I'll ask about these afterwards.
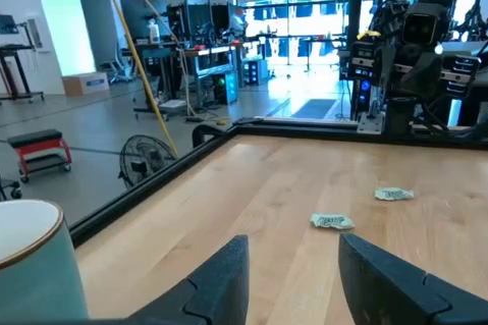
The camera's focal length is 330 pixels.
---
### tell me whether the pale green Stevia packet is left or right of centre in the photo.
right

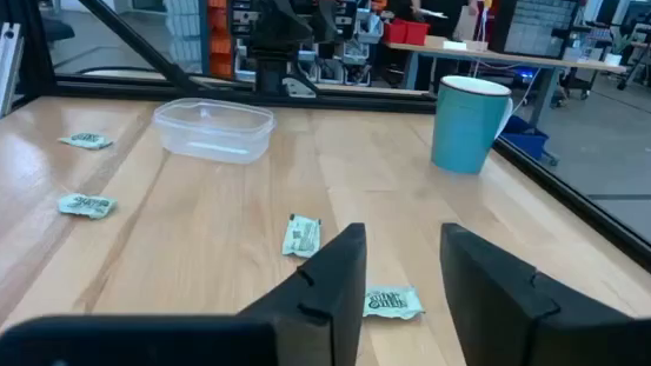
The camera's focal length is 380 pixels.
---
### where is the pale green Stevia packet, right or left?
left

